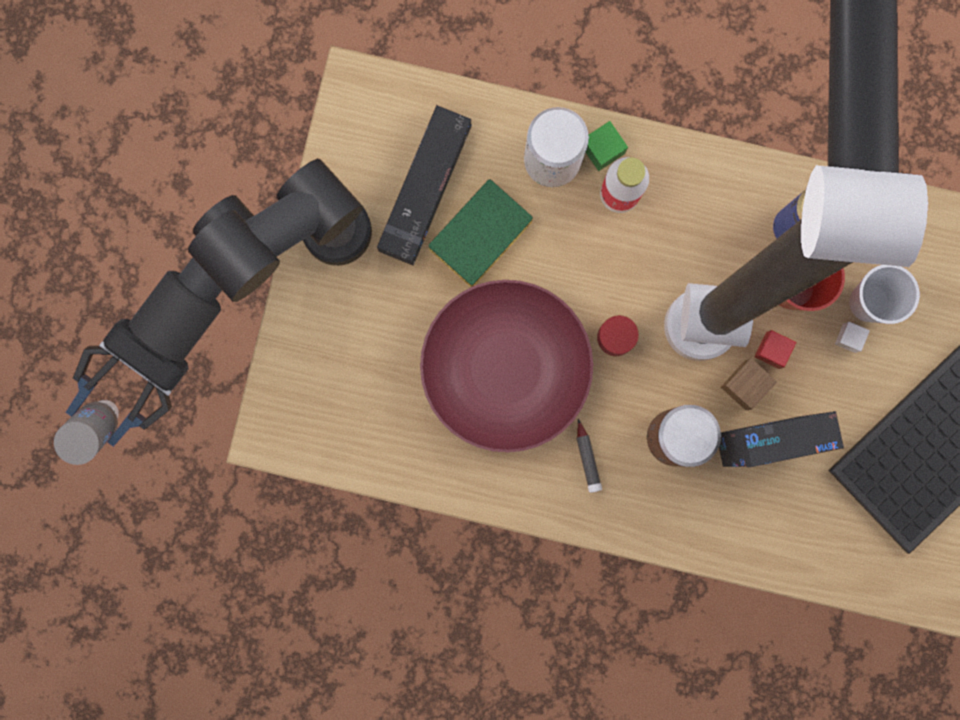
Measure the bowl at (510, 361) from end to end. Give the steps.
Physical span ≈ 19.4 cm
Edges: (445, 426), (567, 305)
Span in the image = √((567 − 445)² + (426 − 305)²) = 172 px
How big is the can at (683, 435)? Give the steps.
Physical span ≈ 6.5 cm
Edges: (683, 405), (683, 466)
Span in the image = 466 − 405 = 61 px
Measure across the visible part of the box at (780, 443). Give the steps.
Physical span ≈ 4.0 cm
Edges: (776, 421), (783, 460)
Span in the image = √((783 − 776)² + (460 − 421)²) = 40 px
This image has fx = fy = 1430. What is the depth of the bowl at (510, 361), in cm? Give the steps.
Distance = focal length × physical span / span in the image = 1430 × 19.4 / 172 = 161.3 cm
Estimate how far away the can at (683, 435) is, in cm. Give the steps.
Distance = focal length × physical span / span in the image = 1430 × 6.5 / 61 = 152.4 cm
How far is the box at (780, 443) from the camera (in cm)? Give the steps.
Distance = focal length × physical span / span in the image = 1430 × 4.0 / 40 = 143.0 cm
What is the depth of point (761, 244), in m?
1.66
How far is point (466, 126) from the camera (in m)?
1.63
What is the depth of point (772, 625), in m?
2.54
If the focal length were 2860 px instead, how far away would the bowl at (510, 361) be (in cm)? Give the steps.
Distance = focal length × physical span / span in the image = 2860 × 19.4 / 172 = 322.6 cm
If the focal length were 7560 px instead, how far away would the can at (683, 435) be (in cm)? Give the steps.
Distance = focal length × physical span / span in the image = 7560 × 6.5 / 61 = 805.6 cm
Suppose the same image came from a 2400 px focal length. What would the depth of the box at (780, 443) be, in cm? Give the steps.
Distance = focal length × physical span / span in the image = 2400 × 4.0 / 40 = 240.0 cm
